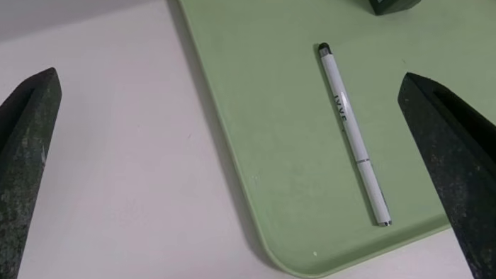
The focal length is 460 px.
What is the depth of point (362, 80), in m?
0.35
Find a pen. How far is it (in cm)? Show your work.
Position in the image: (353, 133)
Endpoints: (321, 43), (385, 226)
Span in the image = √((385 − 321)² + (226 − 43)²) = 194 px
Real span ≈ 13.9 cm
Depth = focal length × real span / span in the image = 460 × 13.9 / 194 = 33.0 cm
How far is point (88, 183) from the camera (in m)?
0.31
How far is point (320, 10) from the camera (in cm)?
36.2
